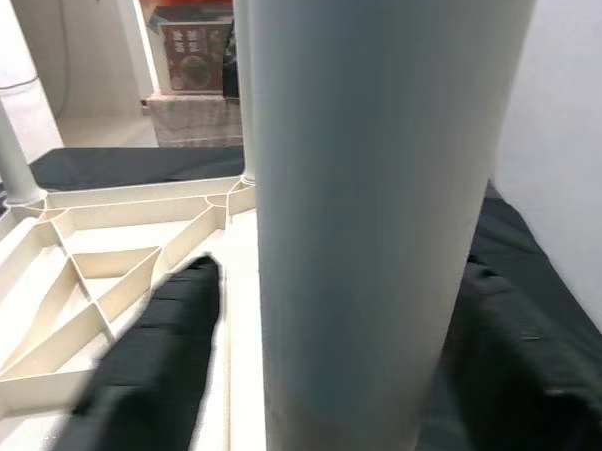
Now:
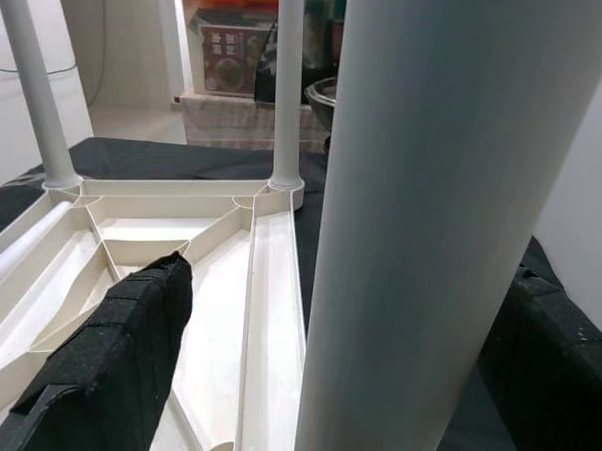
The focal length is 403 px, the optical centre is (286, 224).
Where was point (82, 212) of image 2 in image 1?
[48, 227]
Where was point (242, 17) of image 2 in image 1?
[202, 12]
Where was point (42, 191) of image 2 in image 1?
[4, 209]
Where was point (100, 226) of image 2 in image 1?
[68, 240]
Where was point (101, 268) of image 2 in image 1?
[71, 284]
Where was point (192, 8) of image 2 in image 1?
[150, 7]
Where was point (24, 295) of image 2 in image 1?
out of view
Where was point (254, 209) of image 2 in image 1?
[228, 207]
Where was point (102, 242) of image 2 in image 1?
[70, 257]
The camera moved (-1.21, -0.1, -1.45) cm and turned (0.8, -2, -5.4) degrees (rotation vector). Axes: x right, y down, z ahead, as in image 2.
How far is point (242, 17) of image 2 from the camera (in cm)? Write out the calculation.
Same point in image 1: (202, 12)
Lens distortion: small
With the camera's turn undone = (202, 12) rotated by (-0.8, 2, 5.4) degrees = (237, 14)
Disparity in x = 237 - 242 = -5 px, too small to triangulate
Depth ≈ 99.2 cm
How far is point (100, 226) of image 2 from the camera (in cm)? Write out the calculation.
Same point in image 1: (68, 240)
Lens distortion: small
With the camera's turn undone = (68, 240) rotated by (-0.8, 2, 5.4) degrees = (85, 226)
Disparity in x = 85 - 100 = -15 px
Pixels from centre = 85 - 286 = -201 px
Depth = (focal length * move right - pixels from centre * move ahead) / disparity = (403 * (-1.21) - (-201) * (-1.45)) / (-15) = (-487.63 - 291.45) / (-15) = -779.08 / (-15) = 51.9 cm
